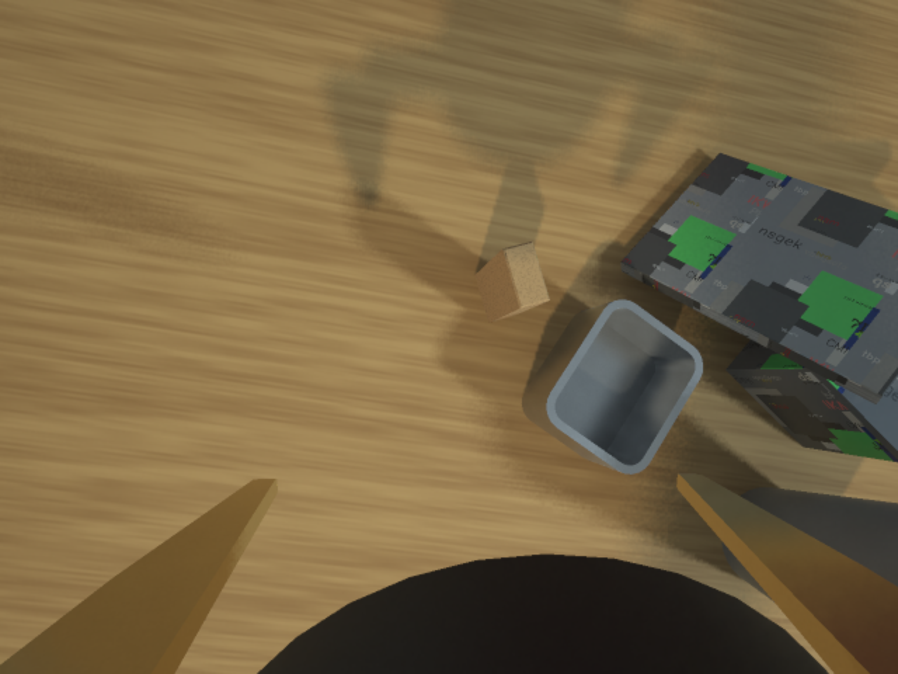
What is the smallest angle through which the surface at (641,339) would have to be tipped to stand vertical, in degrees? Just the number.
1

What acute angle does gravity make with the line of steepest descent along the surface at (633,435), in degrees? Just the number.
0

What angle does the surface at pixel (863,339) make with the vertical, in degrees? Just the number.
52

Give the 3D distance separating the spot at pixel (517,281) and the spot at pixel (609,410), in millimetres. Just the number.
103

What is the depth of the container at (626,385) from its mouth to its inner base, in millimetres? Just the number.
36

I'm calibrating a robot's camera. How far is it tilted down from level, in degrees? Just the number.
81

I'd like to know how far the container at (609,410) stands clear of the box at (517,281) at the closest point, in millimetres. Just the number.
27

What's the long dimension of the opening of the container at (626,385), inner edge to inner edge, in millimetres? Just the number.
60

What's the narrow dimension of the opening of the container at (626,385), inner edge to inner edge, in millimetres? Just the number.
48

